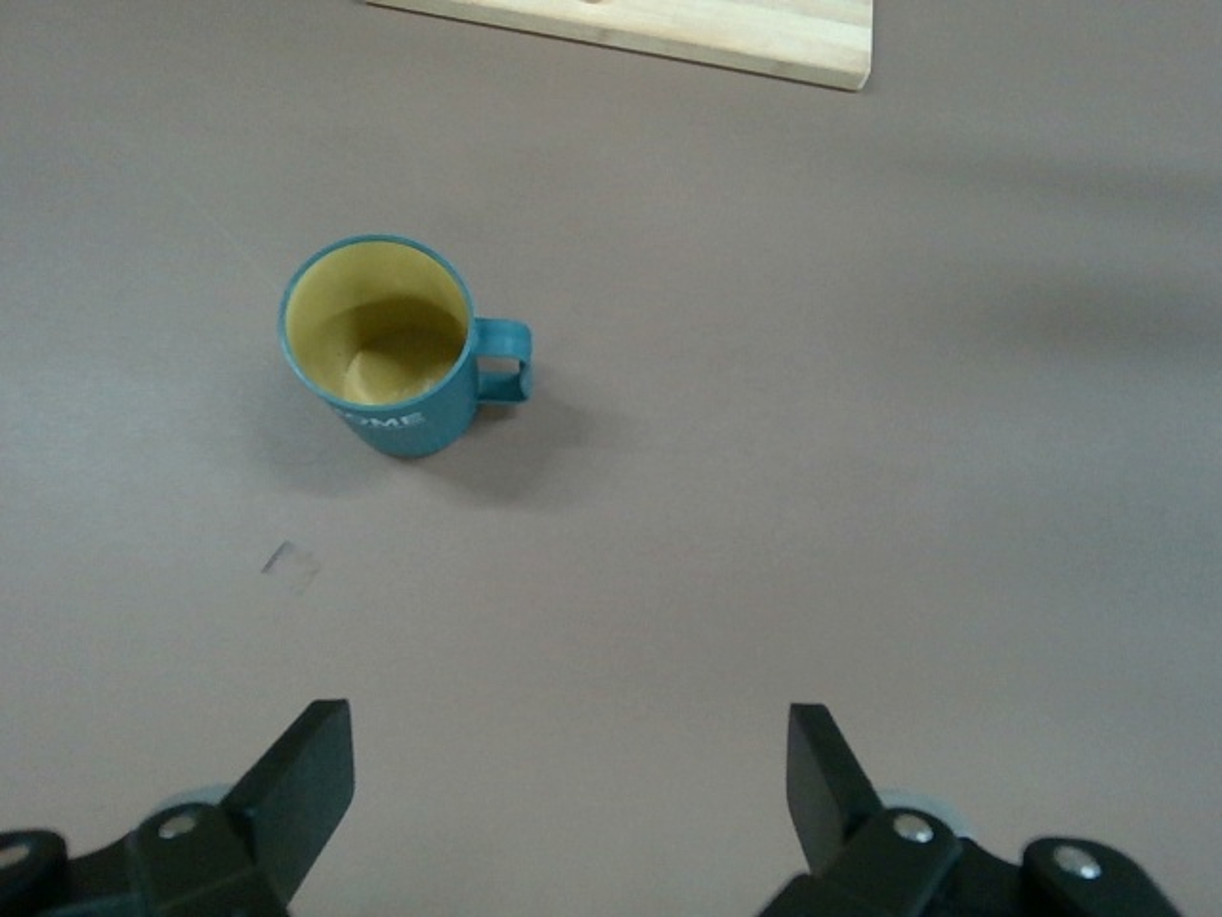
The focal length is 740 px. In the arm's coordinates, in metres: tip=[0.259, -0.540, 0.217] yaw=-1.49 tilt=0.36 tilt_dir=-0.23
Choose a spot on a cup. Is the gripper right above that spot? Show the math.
Cup: at (384, 335)
Going straight down, the gripper lands at: (550, 695)
Gap right in the image: about -0.093 m
Gap up in the image: about 0.195 m
Image right, in the arm's axes = (cos(yaw), sin(yaw)) = (cos(-1.49), sin(-1.49)) = (0.081, -0.997)
Image up, in the arm's axes = (-sin(yaw), cos(yaw)) = (0.997, 0.081)
Move = gap right * image right + gap up * image up = -0.093 * (0.081, -0.997) + 0.195 * (0.997, 0.081) = (0.187, 0.109) m
Goal = tip + move = (0.259, -0.540) + (0.187, 0.109) = (0.446, -0.431) m
Length of the move = sqrt(0.187^2 + 0.109^2) = 0.216 m
Lined up (within 0.02 m)? 0.216 >= 0.02, so no
